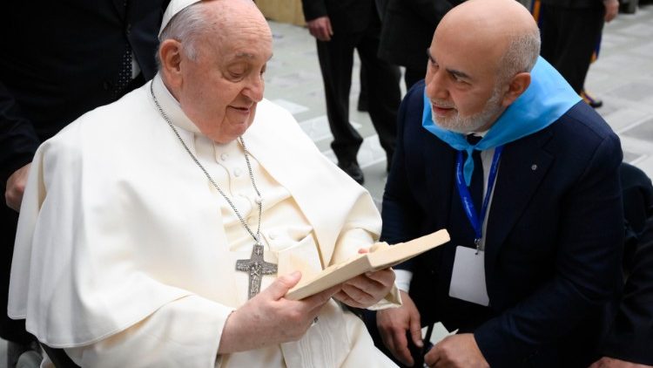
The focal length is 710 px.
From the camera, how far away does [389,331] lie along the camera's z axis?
2371mm

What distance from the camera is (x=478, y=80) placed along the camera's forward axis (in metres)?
2.06

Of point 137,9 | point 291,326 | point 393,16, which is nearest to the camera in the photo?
point 291,326

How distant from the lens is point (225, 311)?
5.84 ft

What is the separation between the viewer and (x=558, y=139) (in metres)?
2.11

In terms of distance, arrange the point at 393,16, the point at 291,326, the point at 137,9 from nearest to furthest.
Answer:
the point at 291,326 < the point at 137,9 < the point at 393,16

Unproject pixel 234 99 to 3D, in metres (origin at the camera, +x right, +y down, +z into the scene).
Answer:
(-0.25, -0.23, 1.91)

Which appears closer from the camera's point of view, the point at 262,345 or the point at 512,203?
the point at 262,345

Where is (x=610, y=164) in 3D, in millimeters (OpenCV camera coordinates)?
(833, -57, 2080)

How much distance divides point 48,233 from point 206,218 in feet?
1.32

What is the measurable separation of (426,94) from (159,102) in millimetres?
816

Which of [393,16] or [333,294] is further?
[393,16]

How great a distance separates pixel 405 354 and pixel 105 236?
106cm

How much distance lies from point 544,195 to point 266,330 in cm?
96

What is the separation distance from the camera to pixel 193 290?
73.6 inches

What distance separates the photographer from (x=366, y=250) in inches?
72.7

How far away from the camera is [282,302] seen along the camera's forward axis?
1.72 m

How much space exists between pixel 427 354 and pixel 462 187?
54 centimetres

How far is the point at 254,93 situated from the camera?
6.26ft

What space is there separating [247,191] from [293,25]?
323 inches

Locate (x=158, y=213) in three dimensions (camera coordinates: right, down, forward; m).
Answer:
(-0.44, 0.08, 1.84)

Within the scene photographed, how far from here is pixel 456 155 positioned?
7.59 feet

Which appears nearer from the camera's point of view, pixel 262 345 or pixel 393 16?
pixel 262 345
